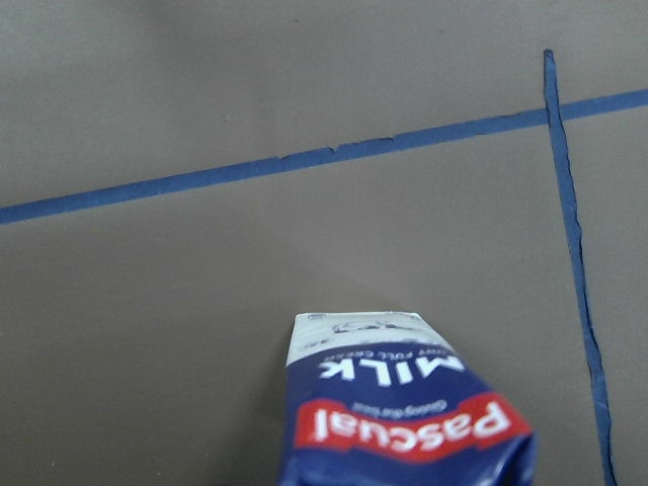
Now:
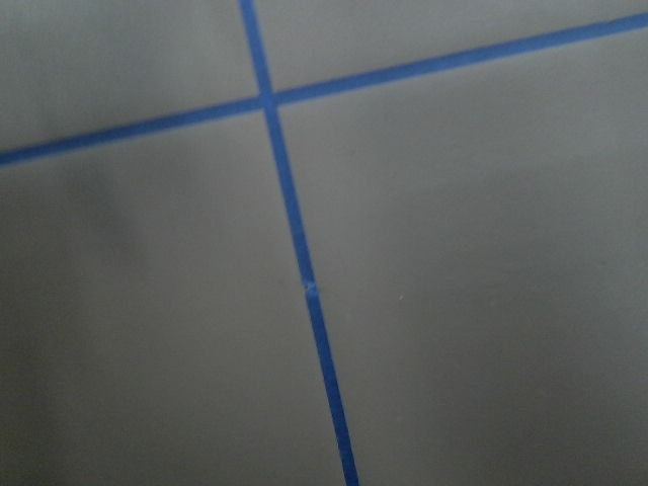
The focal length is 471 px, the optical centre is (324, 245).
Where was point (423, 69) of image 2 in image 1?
[75, 207]
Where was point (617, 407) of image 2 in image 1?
out of view
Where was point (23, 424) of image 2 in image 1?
out of view
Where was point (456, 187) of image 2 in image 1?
[114, 338]
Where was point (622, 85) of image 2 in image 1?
[295, 229]
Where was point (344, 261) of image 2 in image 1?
out of view
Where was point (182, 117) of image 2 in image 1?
out of view
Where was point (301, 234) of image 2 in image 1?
out of view
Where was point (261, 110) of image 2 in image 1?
out of view
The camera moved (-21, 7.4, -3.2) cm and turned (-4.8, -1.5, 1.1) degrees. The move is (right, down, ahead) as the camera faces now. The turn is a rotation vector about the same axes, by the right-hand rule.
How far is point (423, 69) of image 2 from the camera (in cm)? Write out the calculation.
Match in image 1: (75, 207)
Lens distortion: small
Without the rotation = (75, 207) rotated by (4.8, 1.5, -1.1) degrees = (87, 172)
Disparity in x = 87 - 423 = -336 px
Pixels from centre = 87 - 324 = -237 px
Depth = (focal length × move right - pixels from centre × move ahead) / disparity = (471 × (-21) - (-237) × (-3.2)) / (-336) = (-9891 - 758.4) / (-336) = -10649.4 / (-336) = 31.7 cm
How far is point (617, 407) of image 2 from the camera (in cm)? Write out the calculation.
Match in image 1: out of view, so can't triangulate
Depth by eye ≈ 34.1 cm
